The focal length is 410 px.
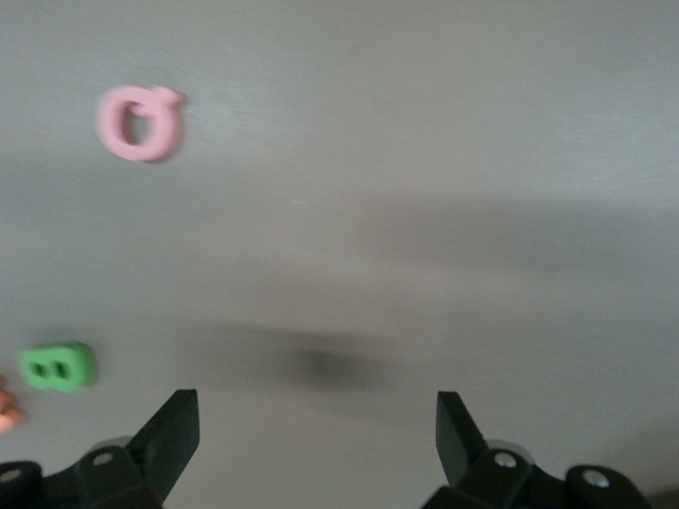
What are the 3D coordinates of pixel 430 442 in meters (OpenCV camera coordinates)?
(0.045, 0.095, 0.211)

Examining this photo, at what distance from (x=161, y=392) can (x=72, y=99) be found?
0.151 meters

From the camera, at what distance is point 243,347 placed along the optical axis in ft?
0.682

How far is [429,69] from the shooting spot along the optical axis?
0.174m

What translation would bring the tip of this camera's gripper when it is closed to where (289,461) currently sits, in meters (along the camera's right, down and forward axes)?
(-0.019, 0.047, 0.056)

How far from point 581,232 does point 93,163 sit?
0.229 metres

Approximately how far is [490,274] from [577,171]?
5.8 centimetres

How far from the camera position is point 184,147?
189 mm

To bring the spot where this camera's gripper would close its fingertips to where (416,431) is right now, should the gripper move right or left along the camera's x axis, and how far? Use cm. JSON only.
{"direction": "right", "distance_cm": 4.8}

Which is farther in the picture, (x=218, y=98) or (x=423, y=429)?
(x=423, y=429)

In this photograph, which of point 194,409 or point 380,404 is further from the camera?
point 380,404

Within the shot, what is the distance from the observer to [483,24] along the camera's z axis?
0.169 metres

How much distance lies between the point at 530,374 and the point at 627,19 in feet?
0.521

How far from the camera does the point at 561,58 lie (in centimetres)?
17.0

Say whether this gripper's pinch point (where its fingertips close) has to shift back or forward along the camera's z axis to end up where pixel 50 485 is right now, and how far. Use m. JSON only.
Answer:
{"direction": "back", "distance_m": 0.063}

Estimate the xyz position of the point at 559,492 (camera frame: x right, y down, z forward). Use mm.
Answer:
(53, 57, 99)

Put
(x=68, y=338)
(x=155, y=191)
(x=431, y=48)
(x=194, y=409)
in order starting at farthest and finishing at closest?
(x=68, y=338) > (x=155, y=191) > (x=431, y=48) > (x=194, y=409)

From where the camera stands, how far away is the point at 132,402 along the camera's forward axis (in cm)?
22.0

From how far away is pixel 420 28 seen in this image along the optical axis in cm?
17.1

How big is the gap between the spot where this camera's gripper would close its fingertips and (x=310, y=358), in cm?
4.4

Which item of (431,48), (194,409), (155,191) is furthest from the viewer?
(155,191)

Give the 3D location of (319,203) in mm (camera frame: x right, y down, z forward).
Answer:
(-11, -26, 190)

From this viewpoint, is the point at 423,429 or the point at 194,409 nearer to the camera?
the point at 194,409

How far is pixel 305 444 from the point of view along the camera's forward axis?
21.7 cm

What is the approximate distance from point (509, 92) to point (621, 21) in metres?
0.049

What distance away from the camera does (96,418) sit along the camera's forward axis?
0.224 metres

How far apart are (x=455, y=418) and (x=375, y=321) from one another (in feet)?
0.251
